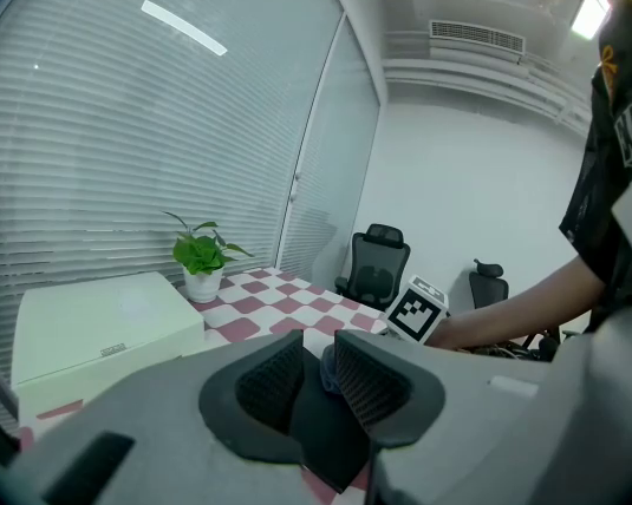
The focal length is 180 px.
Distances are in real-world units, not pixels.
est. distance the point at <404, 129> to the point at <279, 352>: 227.6 centimeters
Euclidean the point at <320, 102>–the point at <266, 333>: 106.1 centimeters
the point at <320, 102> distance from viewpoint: 76.5 centimeters
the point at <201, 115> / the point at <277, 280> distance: 60.0 centimeters
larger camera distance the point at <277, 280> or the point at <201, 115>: the point at <277, 280>
